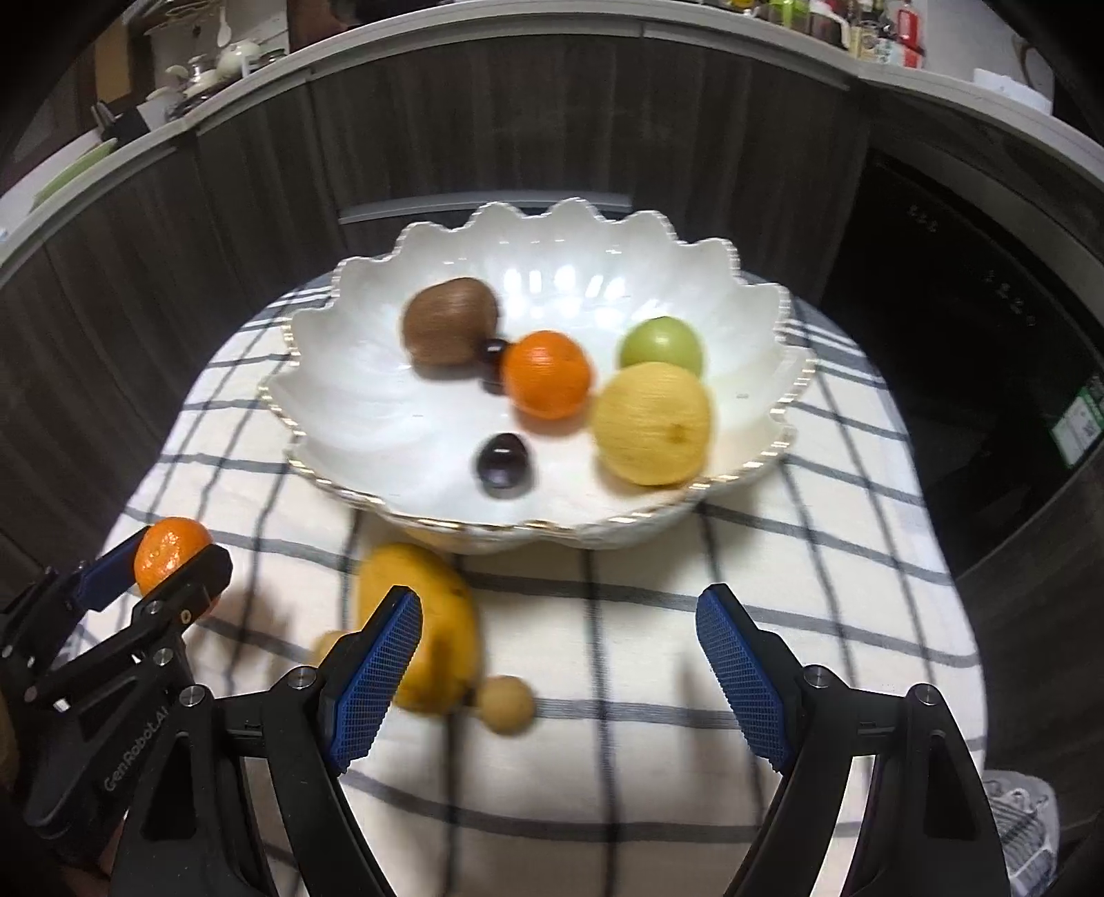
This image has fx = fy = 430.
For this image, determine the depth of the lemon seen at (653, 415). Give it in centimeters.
roughly 15.9 cm
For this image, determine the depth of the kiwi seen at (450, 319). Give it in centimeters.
roughly 22.2 cm
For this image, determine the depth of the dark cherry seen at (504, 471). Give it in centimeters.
roughly 18.7 cm
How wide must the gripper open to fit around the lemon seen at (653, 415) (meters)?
roughly 0.050 m
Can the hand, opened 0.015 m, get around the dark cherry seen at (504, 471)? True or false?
false
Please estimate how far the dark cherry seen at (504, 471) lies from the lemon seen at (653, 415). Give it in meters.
roughly 0.070 m
